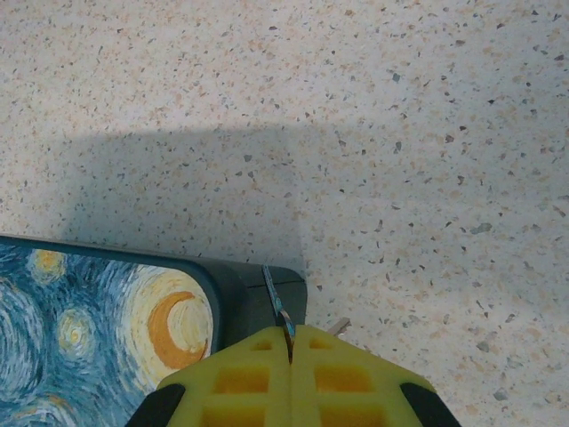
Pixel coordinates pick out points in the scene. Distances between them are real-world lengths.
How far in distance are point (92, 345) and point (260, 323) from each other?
0.160ft

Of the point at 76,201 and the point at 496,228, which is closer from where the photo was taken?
the point at 496,228

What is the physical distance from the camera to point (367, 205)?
0.151 metres

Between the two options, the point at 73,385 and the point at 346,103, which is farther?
the point at 346,103

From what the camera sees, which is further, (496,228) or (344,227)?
(344,227)

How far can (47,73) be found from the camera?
0.796 feet

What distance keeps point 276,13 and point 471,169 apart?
125 mm

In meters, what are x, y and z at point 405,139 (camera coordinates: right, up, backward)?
(0.051, 0.033, -0.149)

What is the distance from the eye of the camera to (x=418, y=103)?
0.148 metres

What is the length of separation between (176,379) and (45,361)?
0.067 meters

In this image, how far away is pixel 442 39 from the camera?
0.148 m

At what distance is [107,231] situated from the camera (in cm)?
20.3

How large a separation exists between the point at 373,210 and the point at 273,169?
0.171ft

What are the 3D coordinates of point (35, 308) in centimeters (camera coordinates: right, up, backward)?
(-7.9, -2.9, -10.9)

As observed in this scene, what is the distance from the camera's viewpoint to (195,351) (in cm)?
8.7

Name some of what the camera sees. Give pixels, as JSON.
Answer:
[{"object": "thin silver metal key", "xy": [277, 307]}]

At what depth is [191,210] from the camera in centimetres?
18.4

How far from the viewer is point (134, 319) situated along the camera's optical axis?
9.5 centimetres
